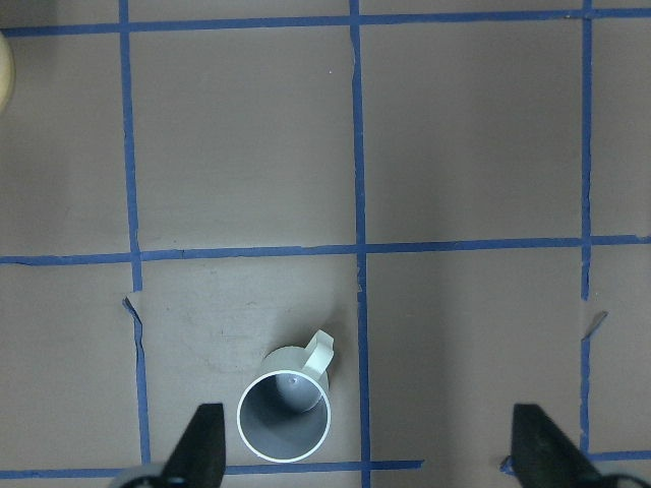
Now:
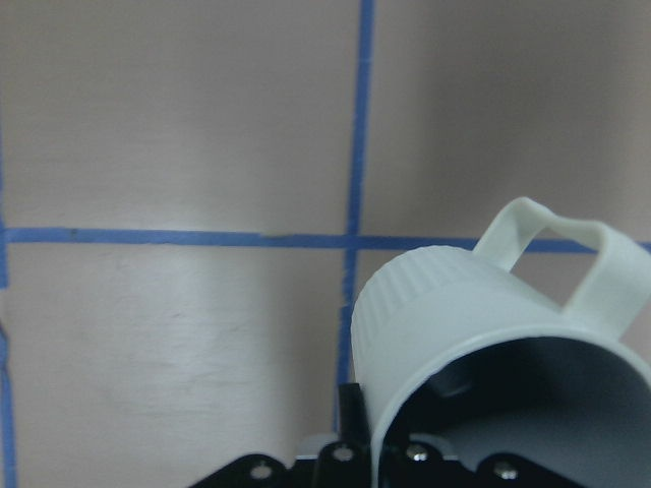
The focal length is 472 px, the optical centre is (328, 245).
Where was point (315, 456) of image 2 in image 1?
on the gripper
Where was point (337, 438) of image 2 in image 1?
on the gripper
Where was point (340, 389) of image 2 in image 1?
on the gripper
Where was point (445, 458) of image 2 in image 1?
on the gripper
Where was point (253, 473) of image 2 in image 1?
on the gripper
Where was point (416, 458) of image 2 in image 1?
on the gripper
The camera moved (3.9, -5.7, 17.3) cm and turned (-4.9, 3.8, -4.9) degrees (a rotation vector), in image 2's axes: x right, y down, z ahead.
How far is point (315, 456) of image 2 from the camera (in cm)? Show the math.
Same point in image 1: it moves with the camera, so can't triangulate
Estimated depth ≈ 11.6 cm
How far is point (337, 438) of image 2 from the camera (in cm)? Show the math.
Same point in image 1: it moves with the camera, so can't triangulate
Estimated depth ≈ 12.4 cm
